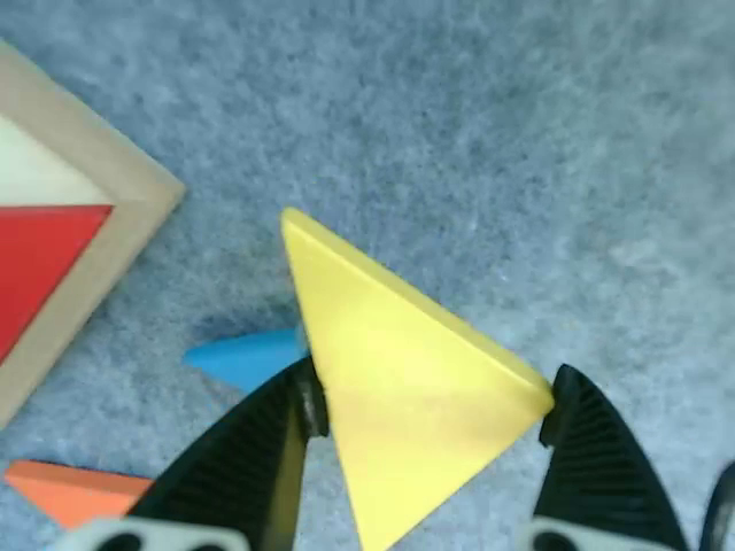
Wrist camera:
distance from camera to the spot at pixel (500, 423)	106 millimetres.
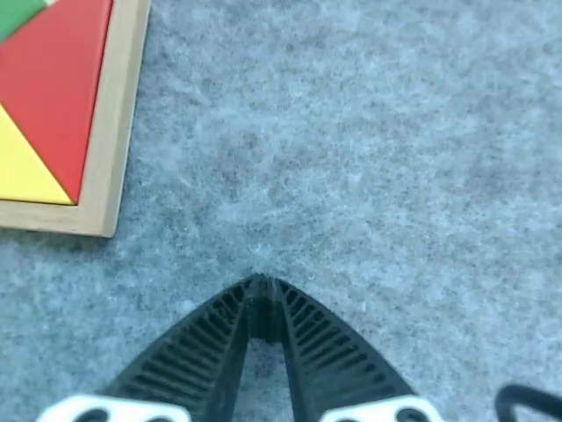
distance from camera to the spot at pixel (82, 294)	135 millimetres.
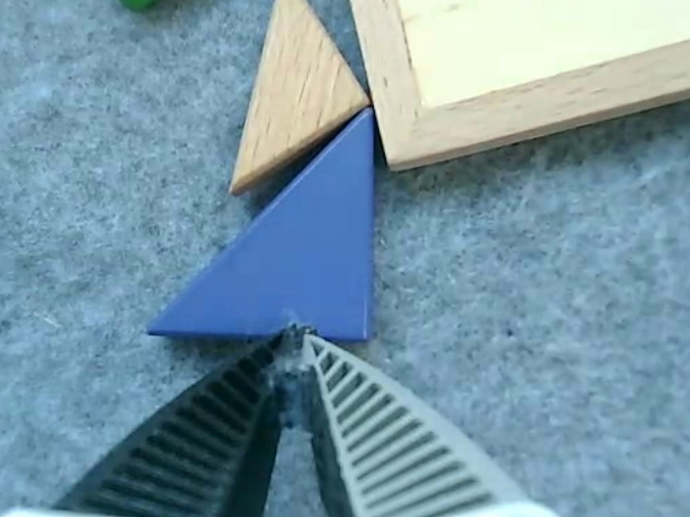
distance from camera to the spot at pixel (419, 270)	128 millimetres.
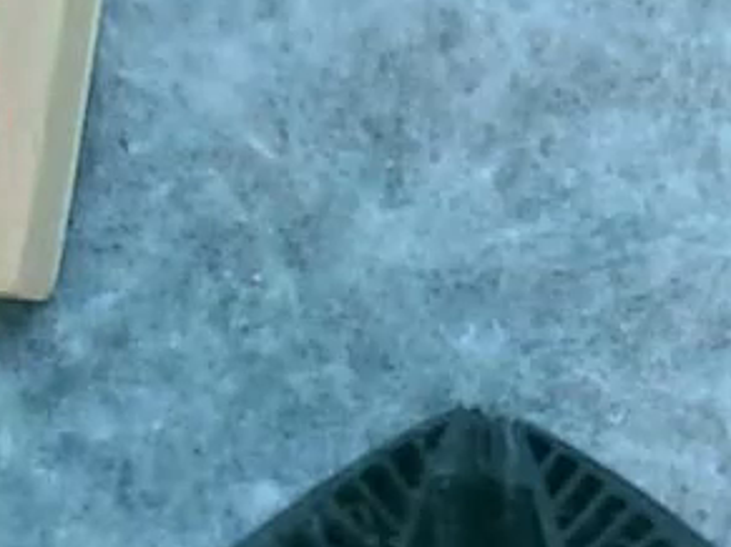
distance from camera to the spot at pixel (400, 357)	135 millimetres.
